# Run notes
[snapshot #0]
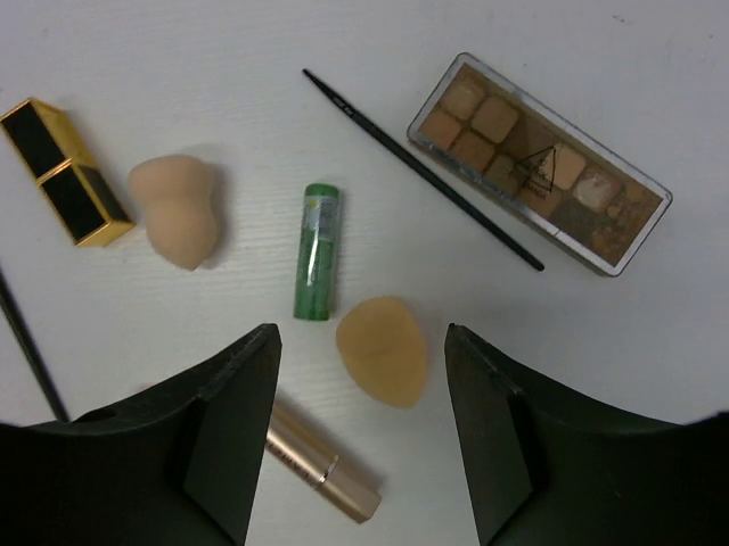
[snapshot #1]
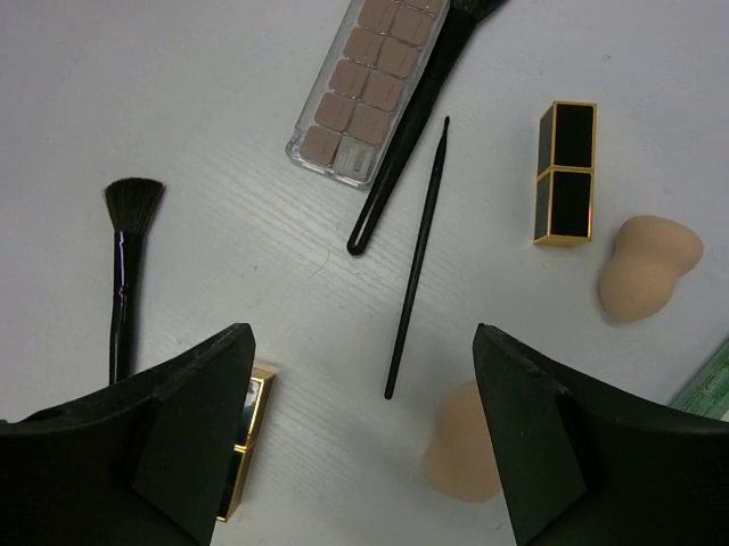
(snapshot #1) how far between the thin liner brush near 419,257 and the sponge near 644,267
The Euclidean distance from the thin liner brush near 419,257 to the sponge near 644,267 measures 11 centimeters.

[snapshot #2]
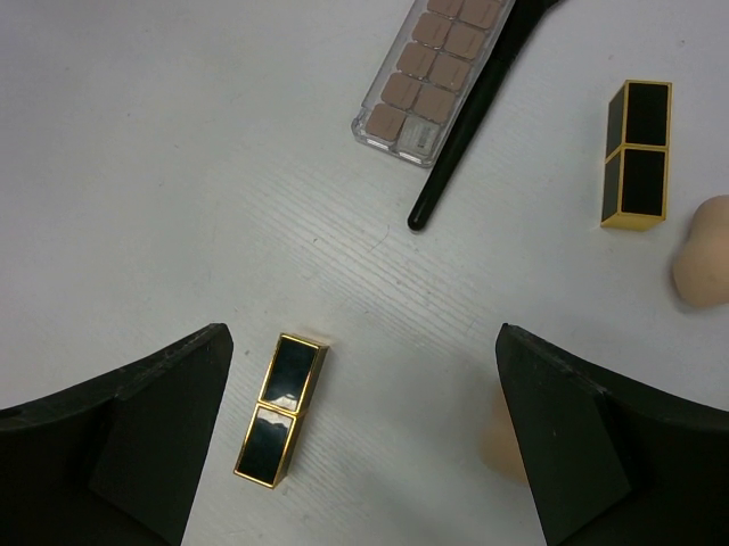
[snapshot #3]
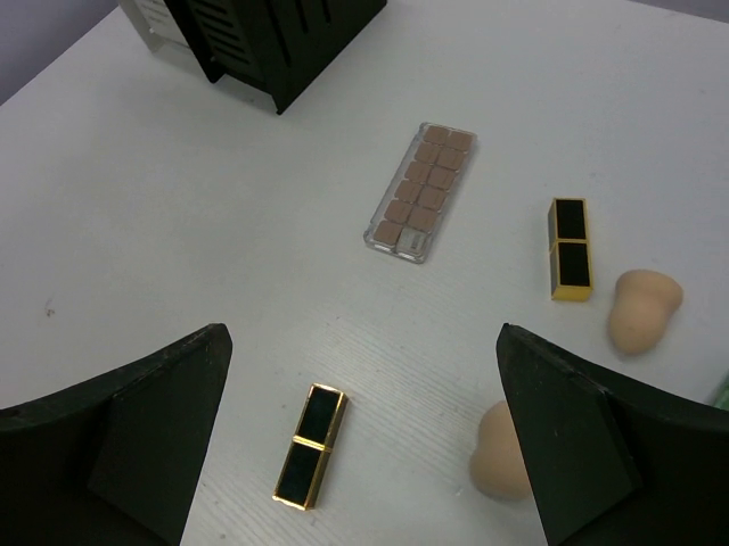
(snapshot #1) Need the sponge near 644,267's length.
The maximum extent of the sponge near 644,267 is roughly 6 centimeters.

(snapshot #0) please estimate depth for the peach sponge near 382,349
Measured from the camera, the peach sponge near 382,349 is 20 centimeters away.

